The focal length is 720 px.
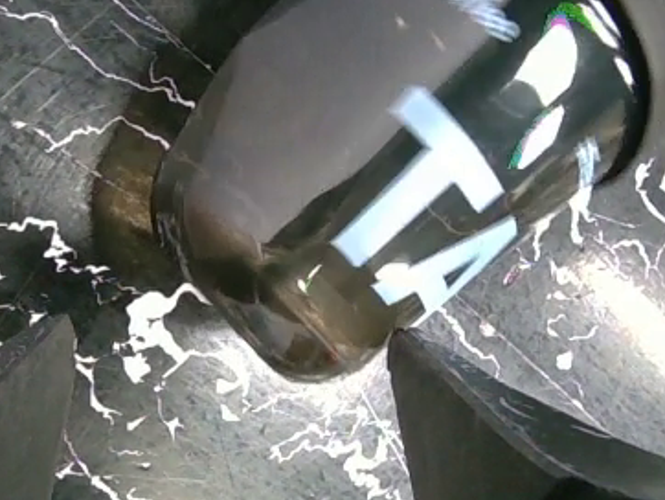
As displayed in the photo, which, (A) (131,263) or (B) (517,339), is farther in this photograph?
(B) (517,339)

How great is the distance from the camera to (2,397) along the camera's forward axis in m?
0.097

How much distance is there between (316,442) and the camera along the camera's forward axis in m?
0.216

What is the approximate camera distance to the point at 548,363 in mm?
256

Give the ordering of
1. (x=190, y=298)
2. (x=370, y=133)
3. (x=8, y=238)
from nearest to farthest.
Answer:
(x=370, y=133) → (x=8, y=238) → (x=190, y=298)

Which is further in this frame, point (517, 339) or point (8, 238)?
point (517, 339)

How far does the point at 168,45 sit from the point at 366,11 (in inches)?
2.82

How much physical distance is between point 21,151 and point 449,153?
0.105 metres

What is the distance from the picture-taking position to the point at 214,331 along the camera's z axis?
19.8cm

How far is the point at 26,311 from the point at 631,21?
14.8cm

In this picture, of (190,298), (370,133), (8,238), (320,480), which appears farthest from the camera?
(320,480)

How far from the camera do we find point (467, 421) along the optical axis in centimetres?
10.5

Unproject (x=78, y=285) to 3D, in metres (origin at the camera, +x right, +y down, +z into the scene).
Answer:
(-0.066, 0.009, 0.179)

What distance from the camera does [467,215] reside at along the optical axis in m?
0.140

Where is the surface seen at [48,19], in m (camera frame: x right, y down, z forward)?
(-0.070, -0.057, 0.171)

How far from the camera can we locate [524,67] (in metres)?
0.134

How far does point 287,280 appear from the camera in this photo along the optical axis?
133 millimetres

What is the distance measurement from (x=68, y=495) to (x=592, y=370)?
183mm

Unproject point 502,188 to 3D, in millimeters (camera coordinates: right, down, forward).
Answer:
(32, -12, 141)

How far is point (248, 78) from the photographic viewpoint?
0.137m

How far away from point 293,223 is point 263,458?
10.2cm

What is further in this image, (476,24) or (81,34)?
(81,34)

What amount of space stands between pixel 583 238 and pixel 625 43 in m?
0.128
